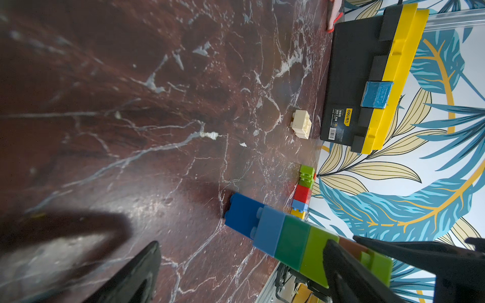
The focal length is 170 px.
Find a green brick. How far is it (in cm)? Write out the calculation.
Pixel: (295, 230)
Edges: (279, 238), (305, 246)
Span in the image = √((305 - 279)² + (246 - 238)²) = 27 px
Actual span ≈ 1.9 cm
Distance from the camera = focal length · actual span / span in the image = 170 · 1.9 / 27 = 12.0 cm
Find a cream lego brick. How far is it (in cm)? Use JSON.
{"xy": [300, 124], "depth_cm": 29.1}
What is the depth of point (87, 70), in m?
0.07
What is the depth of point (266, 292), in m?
0.40
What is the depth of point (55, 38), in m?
0.06
